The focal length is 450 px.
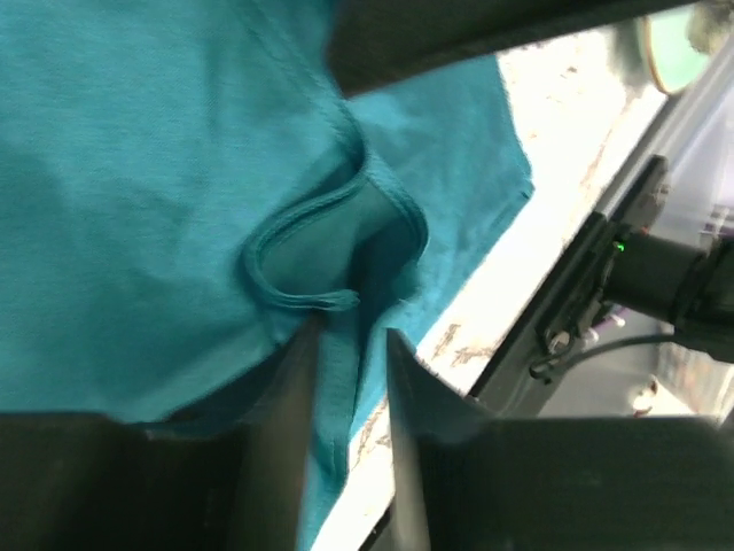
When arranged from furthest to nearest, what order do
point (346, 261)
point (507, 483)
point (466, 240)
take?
point (466, 240)
point (346, 261)
point (507, 483)

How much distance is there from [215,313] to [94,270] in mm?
38

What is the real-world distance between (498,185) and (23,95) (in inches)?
7.47

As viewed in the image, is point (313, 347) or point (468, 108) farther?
point (468, 108)

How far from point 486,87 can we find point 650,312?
0.817 ft

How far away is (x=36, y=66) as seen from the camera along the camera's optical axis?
93 millimetres

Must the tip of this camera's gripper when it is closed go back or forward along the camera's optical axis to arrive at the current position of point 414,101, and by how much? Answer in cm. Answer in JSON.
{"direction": "forward", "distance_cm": 2.0}

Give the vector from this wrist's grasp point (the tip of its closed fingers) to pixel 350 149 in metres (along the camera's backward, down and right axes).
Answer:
(-0.006, -0.064, 0.000)

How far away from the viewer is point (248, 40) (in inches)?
4.74

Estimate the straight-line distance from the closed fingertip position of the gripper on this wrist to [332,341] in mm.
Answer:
31

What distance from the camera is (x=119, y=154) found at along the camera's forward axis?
10.9cm

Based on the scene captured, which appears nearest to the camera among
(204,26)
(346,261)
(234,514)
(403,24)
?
(234,514)

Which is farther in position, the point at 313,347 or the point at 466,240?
the point at 466,240

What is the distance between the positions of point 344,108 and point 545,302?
0.24 meters

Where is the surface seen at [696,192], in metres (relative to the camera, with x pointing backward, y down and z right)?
(-0.517, -0.103, 0.380)

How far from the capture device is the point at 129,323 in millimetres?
126

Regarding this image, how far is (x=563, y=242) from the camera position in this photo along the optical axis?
317 mm

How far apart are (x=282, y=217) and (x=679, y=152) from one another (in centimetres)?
44.0

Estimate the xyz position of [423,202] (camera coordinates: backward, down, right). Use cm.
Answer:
(-19.3, -3.4, 2.3)

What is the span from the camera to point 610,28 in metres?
0.25

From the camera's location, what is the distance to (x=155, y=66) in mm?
108

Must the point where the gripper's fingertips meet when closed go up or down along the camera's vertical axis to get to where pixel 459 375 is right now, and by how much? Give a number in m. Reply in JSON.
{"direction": "down", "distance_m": 0.040}

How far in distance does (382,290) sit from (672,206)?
44.2 centimetres

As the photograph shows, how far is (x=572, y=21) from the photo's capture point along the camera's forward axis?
0.08 meters

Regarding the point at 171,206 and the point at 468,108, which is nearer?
the point at 171,206

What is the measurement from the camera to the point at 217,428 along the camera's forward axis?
6.6 centimetres

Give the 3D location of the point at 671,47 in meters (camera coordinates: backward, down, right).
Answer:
(-0.290, -0.152, 0.197)
